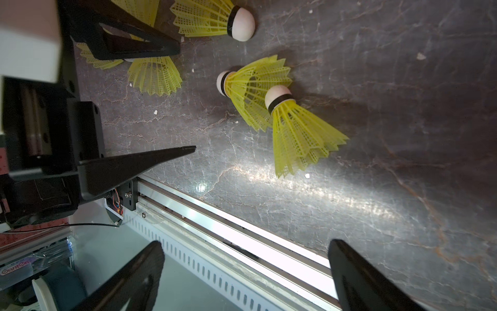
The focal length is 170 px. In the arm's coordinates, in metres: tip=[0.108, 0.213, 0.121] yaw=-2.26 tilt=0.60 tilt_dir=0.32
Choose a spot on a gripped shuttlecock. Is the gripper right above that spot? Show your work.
Gripped shuttlecock: at (204, 17)
Going straight down, the gripper lands at: (298, 186)
Error right in the image ≈ -0.091 m
Error up in the image ≈ 0.162 m
Image right, in the arm's axes = (cos(yaw), sin(yaw)) = (cos(-2.26), sin(-2.26)) = (-0.636, -0.772)
Image up, in the arm's axes = (-sin(yaw), cos(yaw)) = (0.772, -0.636)
Move = error right * image right + error up * image up = -0.091 * (-0.636, -0.772) + 0.162 * (0.772, -0.636) = (0.183, -0.033) m
Target = tip + move = (0.108, 0.213) + (0.183, -0.033) = (0.291, 0.180) m
Length of the move = sqrt(0.183^2 + (-0.033)^2) = 0.186 m
Lined up (within 0.02 m)? 0.186 >= 0.02, so no
